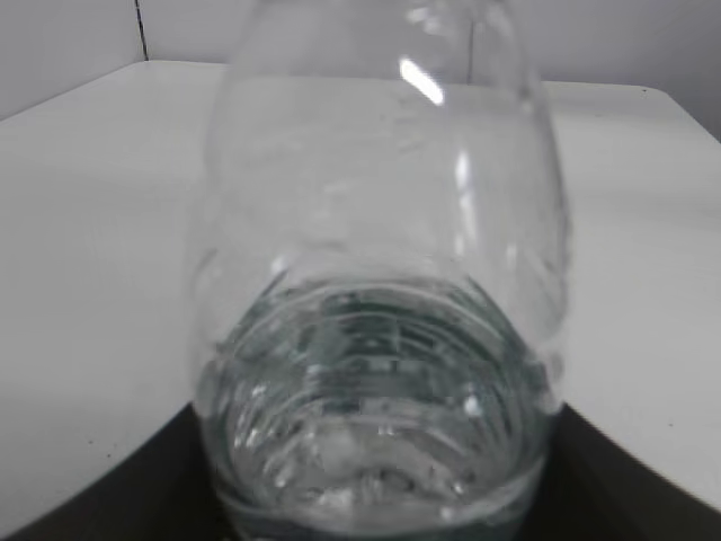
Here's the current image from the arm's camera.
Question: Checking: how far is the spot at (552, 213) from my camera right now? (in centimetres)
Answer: It's 34.0 cm away.

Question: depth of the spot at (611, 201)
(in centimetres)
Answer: Close to 35.2 cm.

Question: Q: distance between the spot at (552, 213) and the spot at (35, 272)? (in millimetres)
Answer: I'd say 289 mm.

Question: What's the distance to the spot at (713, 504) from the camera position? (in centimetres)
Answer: About 17.8 cm from the camera.

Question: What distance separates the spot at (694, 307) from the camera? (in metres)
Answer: Somewhere near 0.263 m.

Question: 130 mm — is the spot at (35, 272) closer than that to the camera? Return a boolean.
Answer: False

